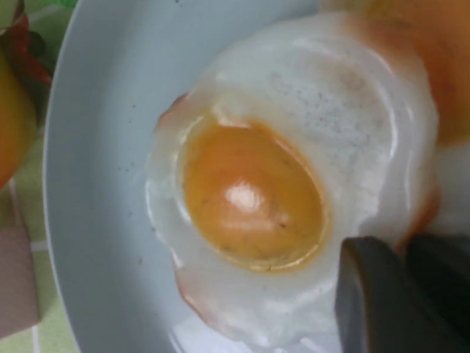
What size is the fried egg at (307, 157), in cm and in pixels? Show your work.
Physical size ~ 7.0 cm
Edges: (181, 295), (410, 47)
Apparent size = sqrt((410 - 181)**2 + (295 - 47)**2) = 338 px
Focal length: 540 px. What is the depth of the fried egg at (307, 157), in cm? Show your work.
Distance from the camera = focal length * physical size / apparent size = 540 * 7.0 / 338 = 11.2 cm
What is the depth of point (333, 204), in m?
0.101
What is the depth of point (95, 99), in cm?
16.4
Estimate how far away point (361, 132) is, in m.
0.097
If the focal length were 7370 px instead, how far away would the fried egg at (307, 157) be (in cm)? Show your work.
Distance from the camera = focal length * physical size / apparent size = 7370 * 7.0 / 338 = 152.6 cm
